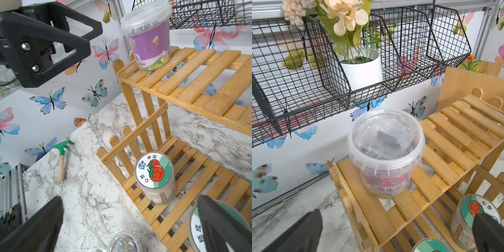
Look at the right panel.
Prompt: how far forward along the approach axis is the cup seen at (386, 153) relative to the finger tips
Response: 4.5 cm or so.

